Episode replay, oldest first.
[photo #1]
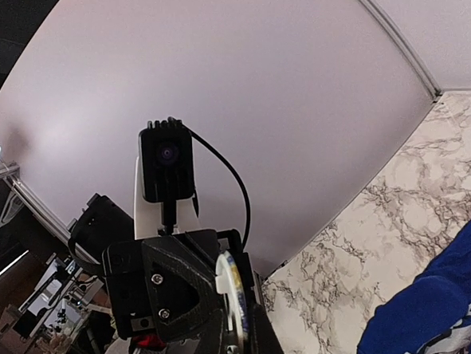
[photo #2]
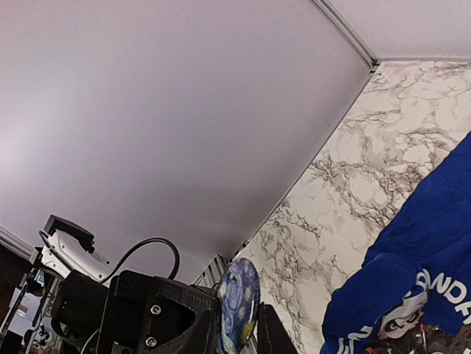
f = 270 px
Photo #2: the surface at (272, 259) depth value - 58.0 centimeters
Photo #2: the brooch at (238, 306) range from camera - 9.4 centimeters
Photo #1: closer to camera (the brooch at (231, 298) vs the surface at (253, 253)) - the brooch at (231, 298)
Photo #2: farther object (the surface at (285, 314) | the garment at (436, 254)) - the surface at (285, 314)
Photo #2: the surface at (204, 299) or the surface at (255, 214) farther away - the surface at (255, 214)
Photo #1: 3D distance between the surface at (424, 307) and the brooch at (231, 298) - 19.5 centimeters
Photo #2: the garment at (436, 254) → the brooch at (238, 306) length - 31.1 centimeters
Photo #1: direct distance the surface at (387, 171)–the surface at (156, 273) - 57.6 centimeters
